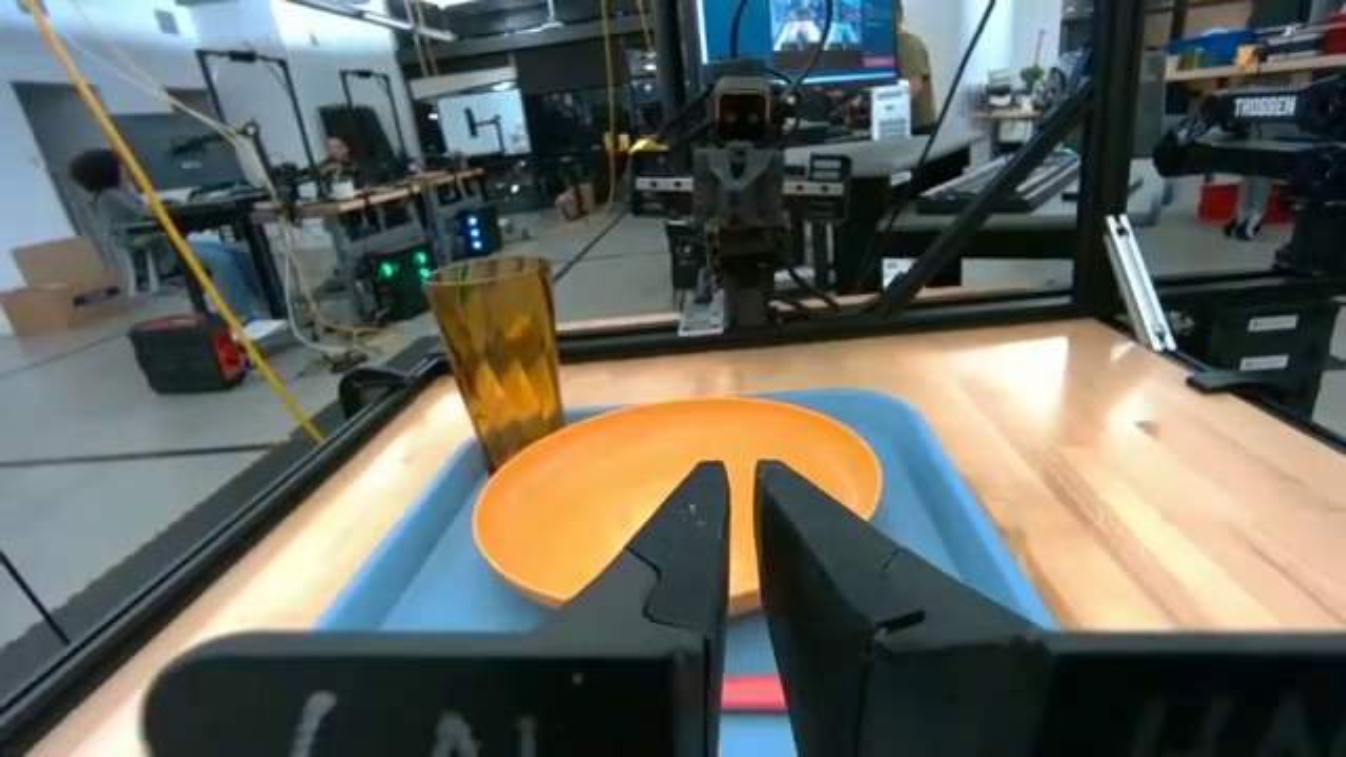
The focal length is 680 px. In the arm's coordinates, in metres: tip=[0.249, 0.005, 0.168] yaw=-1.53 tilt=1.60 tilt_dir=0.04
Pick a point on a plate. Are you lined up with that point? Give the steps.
Plate: at (577, 490)
Where the gripper would land if lowered vertically: below the image
Offset right in the image ≈ -0.106 m
Offset up in the image ≈ 0.345 m
Image right, in the arm's axes = (cos(yaw), sin(yaw)) = (cos(-1.53), sin(-1.53)) = (0.041, -0.999)
Image up, in the arm's axes = (-sin(yaw), cos(yaw)) = (0.999, 0.041)
Move = offset right × image right + offset up × image up = -0.106 × (0.041, -0.999) + 0.345 × (0.999, 0.041) = (0.340, 0.120) m
Goal = tip + move = (0.249, 0.005) + (0.340, 0.120) = (0.589, 0.125) m
Length of the move = √(0.340² + 0.120²) = 0.361 m
Lined up (within 0.02 m)? 0.361 ≥ 0.02, so no
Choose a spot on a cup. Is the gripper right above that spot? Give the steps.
Cup: at (488, 293)
Where the gripper would land if lowered vertically: below the image
Offset right in the image ≈ -0.148 m
Offset up in the image ≈ 0.370 m
Image right, in the arm's axes = (cos(yaw), sin(yaw)) = (cos(-1.53), sin(-1.53)) = (0.041, -0.999)
Image up, in the arm's axes = (-sin(yaw), cos(yaw)) = (0.999, 0.041)
Move = offset right × image right + offset up × image up = -0.148 × (0.041, -0.999) + 0.370 × (0.999, 0.041) = (0.364, 0.163) m
Goal = tip + move = (0.249, 0.005) + (0.364, 0.163) = (0.613, 0.168) m
Length of the move = √(0.364² + 0.163²) = 0.399 m
Lined up (within 0.02 m)? 0.399 ≥ 0.02, so no
